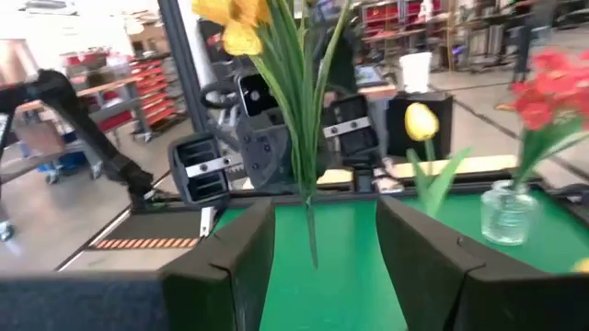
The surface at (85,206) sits 296.4 centimetres from the camera.
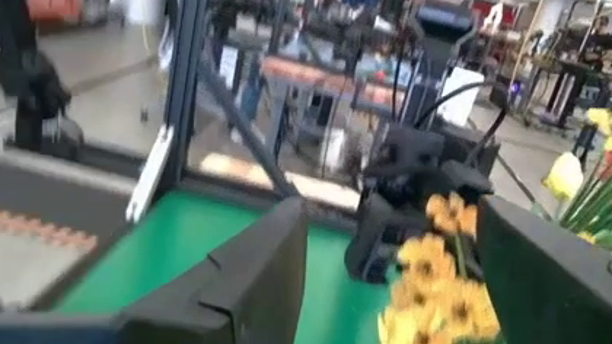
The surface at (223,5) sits 223.0 centimetres from the camera.
